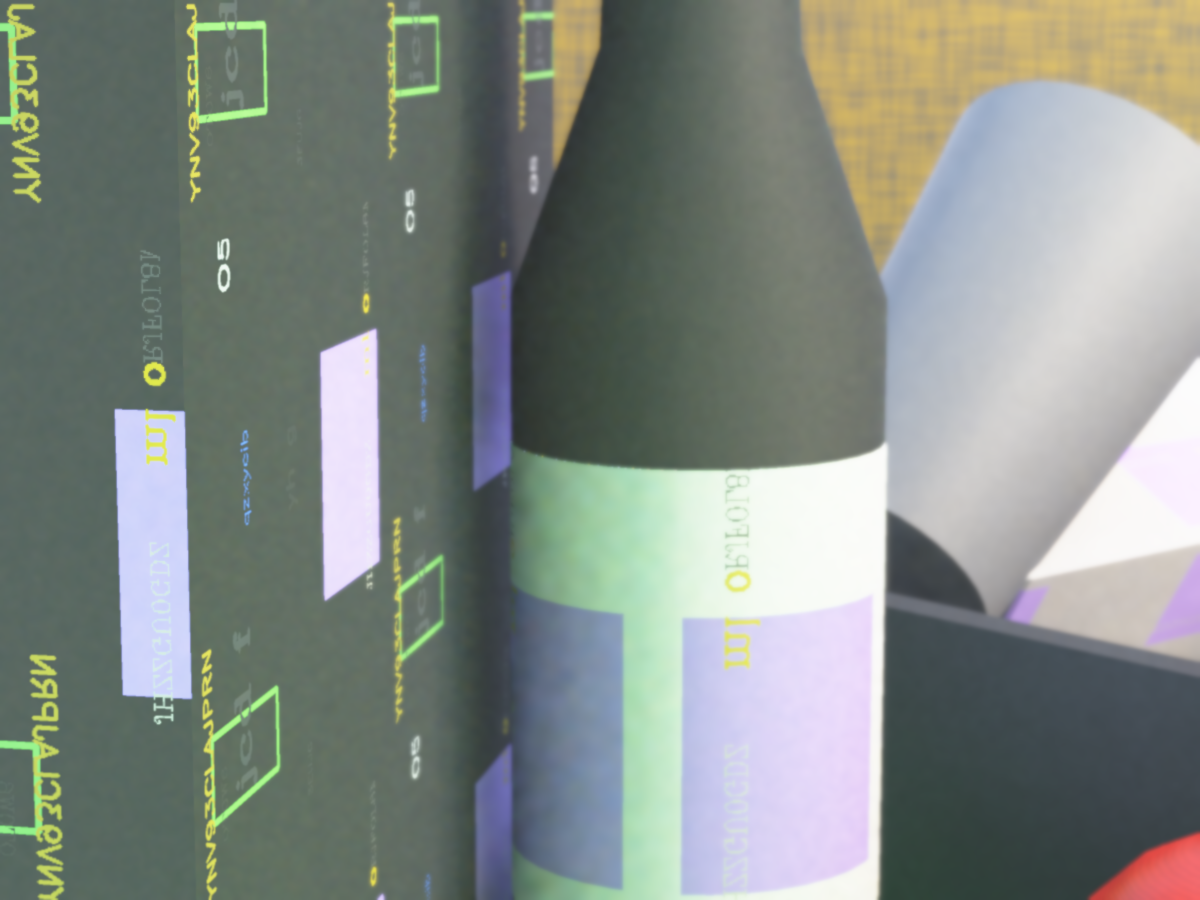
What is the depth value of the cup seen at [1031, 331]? 22.4 in
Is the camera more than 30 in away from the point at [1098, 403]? no
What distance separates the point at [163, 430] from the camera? 11.9 in
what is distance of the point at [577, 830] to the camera 16.6 in
